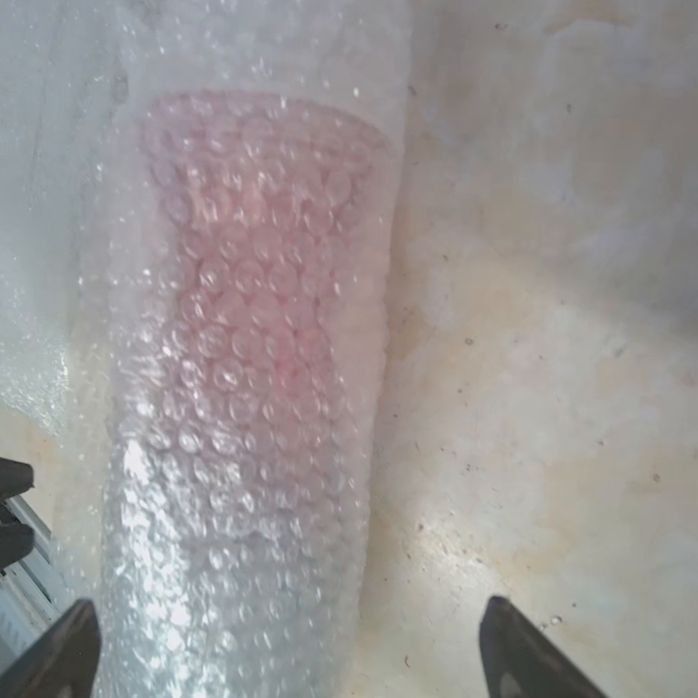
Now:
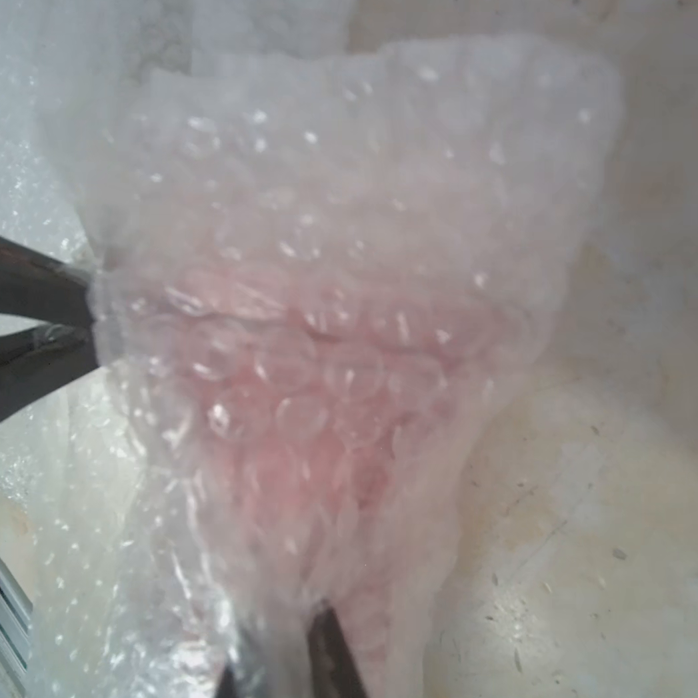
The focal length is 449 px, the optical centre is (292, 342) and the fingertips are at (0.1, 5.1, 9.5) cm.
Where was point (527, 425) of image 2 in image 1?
[405, 265]
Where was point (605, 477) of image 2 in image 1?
[454, 289]
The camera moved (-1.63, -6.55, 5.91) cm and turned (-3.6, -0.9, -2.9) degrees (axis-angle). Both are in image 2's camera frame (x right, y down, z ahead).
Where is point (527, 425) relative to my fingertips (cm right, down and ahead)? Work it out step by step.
Same point in image 1: (405, 265)
Lens distortion: small
Without the rotation = (405, 265) rotated by (3.6, 0.9, 2.9) degrees = (419, 241)
Parallax in y = 241 - 425 = -184 px
Pixels from centre = 241 - 342 = -101 px
Depth = (focal length × move down - pixels from centre × move ahead) / parallax = (449 × (-6.55) - (-101) × 5.91) / (-184) = (-2940.95 - (-596.91)) / (-184) = -2344.04 / (-184) = 12.7 cm
Right of the camera ≈ 6.7 cm
Down from the camera ≈ 2.2 cm
From the fingertips = (right, down, depth) - fingertips = (6.7, 2.2, 12.7) - (0.1, 5.1, 9.5) = (6.6, -2.9, 3.2) cm
Is that point where the fingertips would close? no
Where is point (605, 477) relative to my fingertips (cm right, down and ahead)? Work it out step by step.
Same point in image 1: (454, 289)
Lens distortion: small
Without the rotation = (454, 289) rotated by (3.6, 0.9, 2.9) degrees = (467, 268)
Parallax in y = 268 - 477 = -209 px
Pixels from centre = 268 - 342 = -74 px
Depth = (focal length × move down - pixels from centre × move ahead) / parallax = (449 × (-6.55) - (-74) × 5.91) / (-209) = (-2940.95 - (-437.34)) / (-209) = -2503.61 / (-209) = 12.0 cm
Right of the camera ≈ 8.4 cm
Down from the camera ≈ 3.4 cm
From the fingertips = (right, down, depth) - fingertips = (8.4, 3.4, 12.0) - (0.1, 5.1, 9.5) = (8.3, -1.7, 2.5) cm
Is that point where the fingertips would close? no
